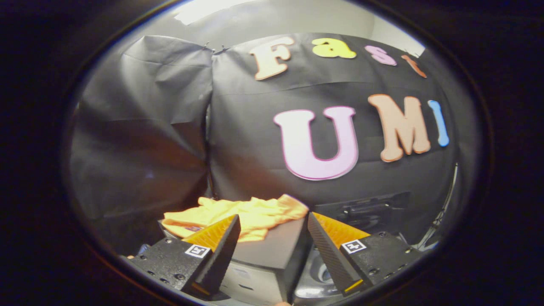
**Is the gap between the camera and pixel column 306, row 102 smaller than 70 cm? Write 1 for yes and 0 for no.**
1

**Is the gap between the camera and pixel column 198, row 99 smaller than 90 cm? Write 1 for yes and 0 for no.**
1

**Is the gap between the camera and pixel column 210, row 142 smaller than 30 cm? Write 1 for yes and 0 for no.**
0

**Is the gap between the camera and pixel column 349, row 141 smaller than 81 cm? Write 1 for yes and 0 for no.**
1

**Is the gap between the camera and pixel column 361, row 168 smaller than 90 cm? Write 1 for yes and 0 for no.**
1

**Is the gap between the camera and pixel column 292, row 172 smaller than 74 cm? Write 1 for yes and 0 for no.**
1

